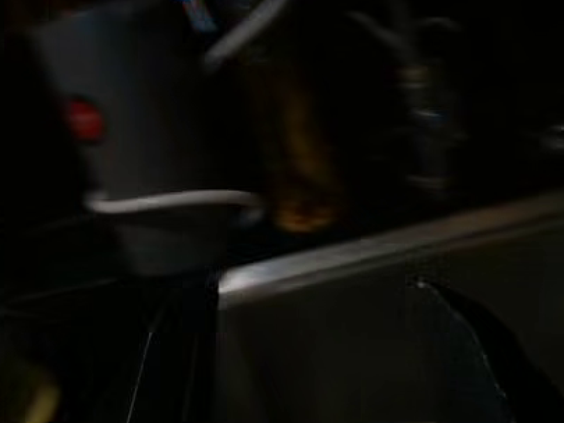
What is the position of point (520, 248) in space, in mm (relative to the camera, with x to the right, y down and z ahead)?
(191, 29, 455)

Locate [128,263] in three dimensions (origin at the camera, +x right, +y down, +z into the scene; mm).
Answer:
(-157, 53, 573)

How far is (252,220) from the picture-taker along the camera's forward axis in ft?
1.71

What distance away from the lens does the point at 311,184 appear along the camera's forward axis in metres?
0.50

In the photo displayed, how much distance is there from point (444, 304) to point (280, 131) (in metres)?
0.40

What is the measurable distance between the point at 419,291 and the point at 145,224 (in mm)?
404

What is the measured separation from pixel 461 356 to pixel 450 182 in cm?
42.9

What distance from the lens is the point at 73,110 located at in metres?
0.47

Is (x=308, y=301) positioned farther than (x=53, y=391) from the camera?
Yes

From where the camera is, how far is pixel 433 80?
1.564ft

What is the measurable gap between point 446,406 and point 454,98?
0.42m

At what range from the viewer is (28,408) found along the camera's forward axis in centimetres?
31.8

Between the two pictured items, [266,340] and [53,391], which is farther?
[266,340]

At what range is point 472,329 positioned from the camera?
0.282 ft

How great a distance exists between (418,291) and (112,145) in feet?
1.32

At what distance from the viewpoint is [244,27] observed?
43.4 centimetres

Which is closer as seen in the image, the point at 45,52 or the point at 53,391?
the point at 53,391

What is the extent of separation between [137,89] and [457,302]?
40.4cm

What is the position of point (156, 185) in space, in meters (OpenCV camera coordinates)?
(-0.107, -0.022, 0.475)

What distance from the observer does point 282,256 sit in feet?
1.65

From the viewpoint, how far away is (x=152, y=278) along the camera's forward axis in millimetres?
517
